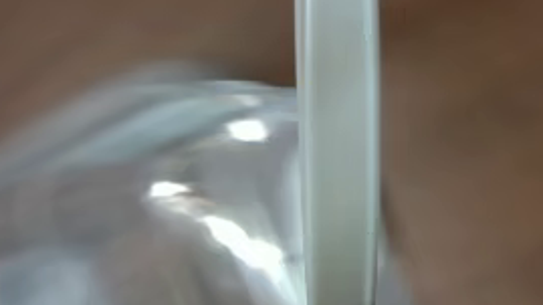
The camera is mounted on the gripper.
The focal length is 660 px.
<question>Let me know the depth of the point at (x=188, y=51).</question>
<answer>Close to 31.4 centimeters.</answer>
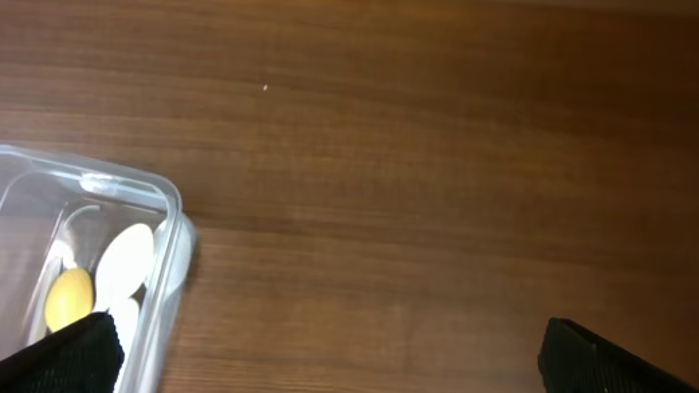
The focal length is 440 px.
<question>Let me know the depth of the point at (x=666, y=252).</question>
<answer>Close to 39.9 centimeters.</answer>
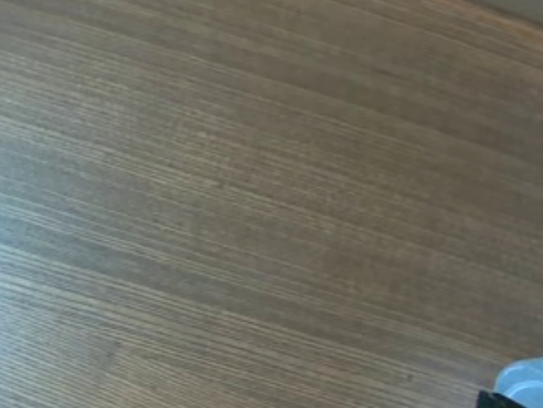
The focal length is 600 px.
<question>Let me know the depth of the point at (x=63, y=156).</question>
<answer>Close to 32.5 centimeters.</answer>
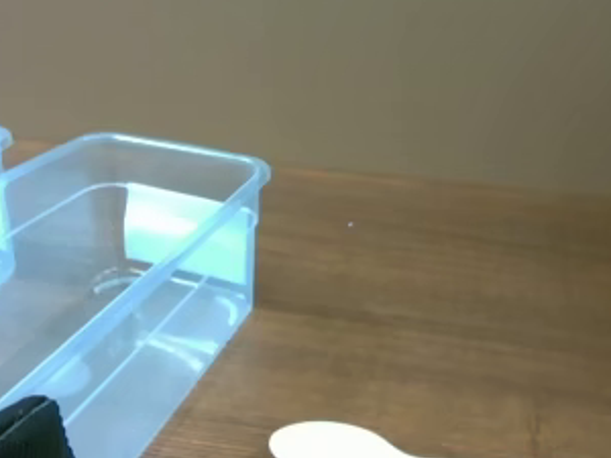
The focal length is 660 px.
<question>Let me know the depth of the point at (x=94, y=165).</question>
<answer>Close to 43.3 centimeters.</answer>
